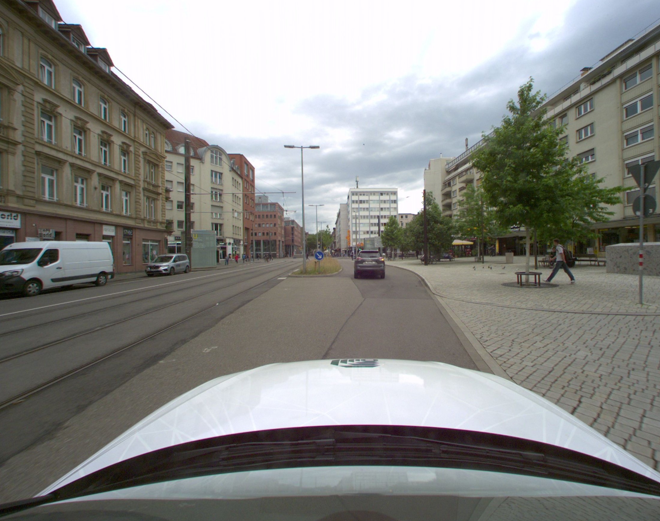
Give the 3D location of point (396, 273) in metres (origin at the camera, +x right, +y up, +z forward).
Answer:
(4.99, -0.90, 21.02)

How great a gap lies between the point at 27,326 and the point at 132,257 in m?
23.0

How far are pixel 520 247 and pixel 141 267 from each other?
4862 cm

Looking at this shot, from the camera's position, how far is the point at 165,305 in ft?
29.9

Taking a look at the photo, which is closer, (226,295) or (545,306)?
(545,306)

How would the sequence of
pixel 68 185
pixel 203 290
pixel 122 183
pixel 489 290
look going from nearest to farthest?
pixel 489 290, pixel 203 290, pixel 68 185, pixel 122 183

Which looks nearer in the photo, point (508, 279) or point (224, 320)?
point (224, 320)

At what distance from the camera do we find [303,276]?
719 inches

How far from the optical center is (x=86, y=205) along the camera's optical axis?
22369mm

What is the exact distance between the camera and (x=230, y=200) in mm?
52863

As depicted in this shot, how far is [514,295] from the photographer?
8.91 meters

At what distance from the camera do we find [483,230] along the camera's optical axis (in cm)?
2975

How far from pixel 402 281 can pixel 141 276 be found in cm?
2099

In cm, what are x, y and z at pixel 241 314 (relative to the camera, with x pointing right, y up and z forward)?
(-212, -130, 732)

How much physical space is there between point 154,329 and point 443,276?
14218 millimetres

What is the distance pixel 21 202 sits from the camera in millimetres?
17761

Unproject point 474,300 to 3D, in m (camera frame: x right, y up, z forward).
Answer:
(4.39, -1.19, 8.54)

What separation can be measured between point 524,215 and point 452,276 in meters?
6.12

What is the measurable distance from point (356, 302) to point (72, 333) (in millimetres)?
6313

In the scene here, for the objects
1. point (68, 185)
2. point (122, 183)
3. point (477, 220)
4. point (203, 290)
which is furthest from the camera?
point (477, 220)

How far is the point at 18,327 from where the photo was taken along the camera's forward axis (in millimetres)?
6811

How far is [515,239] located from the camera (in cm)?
4267
